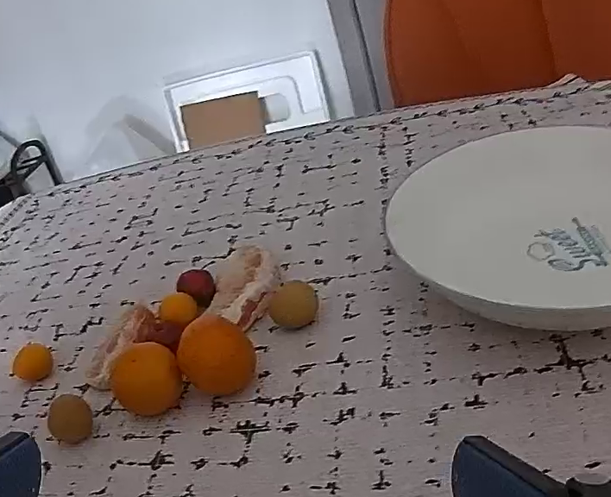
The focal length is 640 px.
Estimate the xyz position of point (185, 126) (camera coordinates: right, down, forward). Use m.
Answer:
(-0.361, -0.373, 1.913)

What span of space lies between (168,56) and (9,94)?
58.9 cm

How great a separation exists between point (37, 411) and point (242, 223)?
8.36 inches

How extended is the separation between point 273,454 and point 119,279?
222 mm

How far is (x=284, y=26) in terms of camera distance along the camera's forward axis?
1.787m

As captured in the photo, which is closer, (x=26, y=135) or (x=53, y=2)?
(x=53, y=2)

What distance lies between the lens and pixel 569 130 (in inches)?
16.36

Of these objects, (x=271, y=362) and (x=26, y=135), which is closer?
(x=271, y=362)

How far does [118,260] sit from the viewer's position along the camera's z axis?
0.488 metres

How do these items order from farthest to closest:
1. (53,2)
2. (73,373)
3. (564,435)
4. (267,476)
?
1. (53,2)
2. (73,373)
3. (267,476)
4. (564,435)

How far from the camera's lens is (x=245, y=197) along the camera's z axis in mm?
530

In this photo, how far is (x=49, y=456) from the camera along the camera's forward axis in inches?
12.46

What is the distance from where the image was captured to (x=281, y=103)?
1882 millimetres

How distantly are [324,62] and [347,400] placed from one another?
1.646 metres

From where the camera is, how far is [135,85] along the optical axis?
6.294ft

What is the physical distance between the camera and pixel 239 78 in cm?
185.7

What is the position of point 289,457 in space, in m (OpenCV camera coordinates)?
(-0.006, 0.095, 0.283)

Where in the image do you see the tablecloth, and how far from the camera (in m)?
[353,491], 0.257 m
